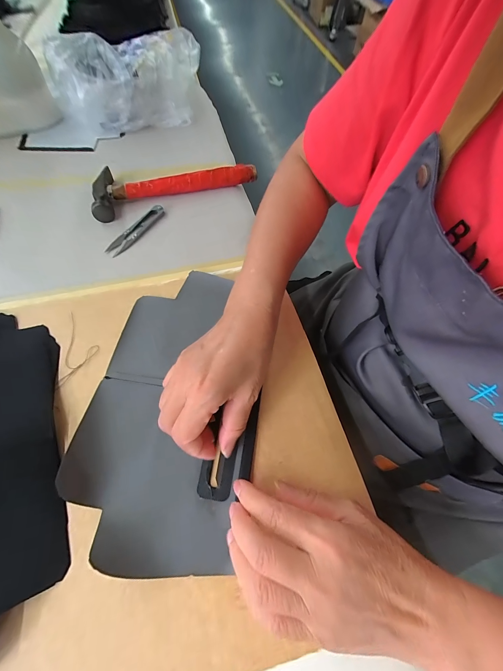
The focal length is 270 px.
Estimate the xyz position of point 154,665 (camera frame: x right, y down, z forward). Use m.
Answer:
(-0.069, 0.234, 0.195)

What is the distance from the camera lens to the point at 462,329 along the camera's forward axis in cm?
16.8

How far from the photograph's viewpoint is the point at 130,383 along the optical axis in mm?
285

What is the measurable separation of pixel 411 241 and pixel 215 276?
0.735ft

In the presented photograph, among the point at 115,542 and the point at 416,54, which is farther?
the point at 115,542

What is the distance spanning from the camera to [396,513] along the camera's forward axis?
0.333m

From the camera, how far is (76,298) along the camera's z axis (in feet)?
1.078

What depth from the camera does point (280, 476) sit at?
0.253 m

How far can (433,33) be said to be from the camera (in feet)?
0.572

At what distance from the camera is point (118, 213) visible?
0.402 meters

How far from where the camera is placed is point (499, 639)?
155 mm

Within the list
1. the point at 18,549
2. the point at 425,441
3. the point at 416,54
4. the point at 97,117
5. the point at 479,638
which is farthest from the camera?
the point at 97,117

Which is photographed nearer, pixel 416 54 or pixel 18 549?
pixel 416 54

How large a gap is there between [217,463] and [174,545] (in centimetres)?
7.1

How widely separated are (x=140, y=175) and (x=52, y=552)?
0.487 m

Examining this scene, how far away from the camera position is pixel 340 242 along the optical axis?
1.659 feet

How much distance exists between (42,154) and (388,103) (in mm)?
530

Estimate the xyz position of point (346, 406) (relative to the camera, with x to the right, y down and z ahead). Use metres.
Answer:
(0.114, 0.085, 0.328)

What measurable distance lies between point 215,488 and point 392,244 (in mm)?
258

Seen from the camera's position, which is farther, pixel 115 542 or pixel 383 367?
pixel 383 367

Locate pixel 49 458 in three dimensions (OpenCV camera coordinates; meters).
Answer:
(-0.179, 0.109, 0.244)

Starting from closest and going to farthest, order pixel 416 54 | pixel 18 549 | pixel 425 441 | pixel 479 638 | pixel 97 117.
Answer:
pixel 479 638 < pixel 416 54 < pixel 18 549 < pixel 425 441 < pixel 97 117

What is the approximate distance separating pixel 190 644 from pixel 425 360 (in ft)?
0.893
